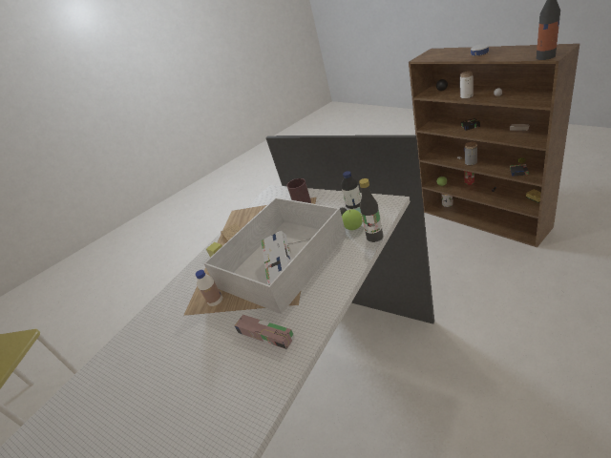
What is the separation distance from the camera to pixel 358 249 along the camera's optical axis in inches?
52.40

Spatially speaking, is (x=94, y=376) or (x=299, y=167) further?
(x=299, y=167)

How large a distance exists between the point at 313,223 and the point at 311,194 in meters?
0.269

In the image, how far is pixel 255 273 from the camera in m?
1.367

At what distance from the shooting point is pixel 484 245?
7.941ft

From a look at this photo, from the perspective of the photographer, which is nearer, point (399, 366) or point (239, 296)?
point (239, 296)

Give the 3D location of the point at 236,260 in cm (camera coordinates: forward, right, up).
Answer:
(140.3, -25.2, -11.6)

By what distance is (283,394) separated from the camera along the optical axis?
0.966 metres

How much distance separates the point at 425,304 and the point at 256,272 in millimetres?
1041

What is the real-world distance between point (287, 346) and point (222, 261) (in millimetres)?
424

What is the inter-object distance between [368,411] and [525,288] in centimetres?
108.8

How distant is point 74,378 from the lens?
3.917 feet

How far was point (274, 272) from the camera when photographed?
1.265 metres

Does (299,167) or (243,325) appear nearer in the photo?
(243,325)

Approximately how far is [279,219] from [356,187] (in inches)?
13.13

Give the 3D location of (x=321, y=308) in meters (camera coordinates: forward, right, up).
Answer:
(1.160, 0.047, -0.240)

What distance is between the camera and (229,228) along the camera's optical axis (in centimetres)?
161.5

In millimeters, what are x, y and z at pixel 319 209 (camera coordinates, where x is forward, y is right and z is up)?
(1404, 50, 71)

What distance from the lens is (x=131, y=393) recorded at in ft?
3.579

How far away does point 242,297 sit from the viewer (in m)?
1.275

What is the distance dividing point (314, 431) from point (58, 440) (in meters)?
1.083

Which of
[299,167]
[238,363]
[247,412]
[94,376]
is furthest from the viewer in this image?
[299,167]

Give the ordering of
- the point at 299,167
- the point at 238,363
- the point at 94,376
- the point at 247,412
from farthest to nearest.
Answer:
the point at 299,167 → the point at 94,376 → the point at 238,363 → the point at 247,412
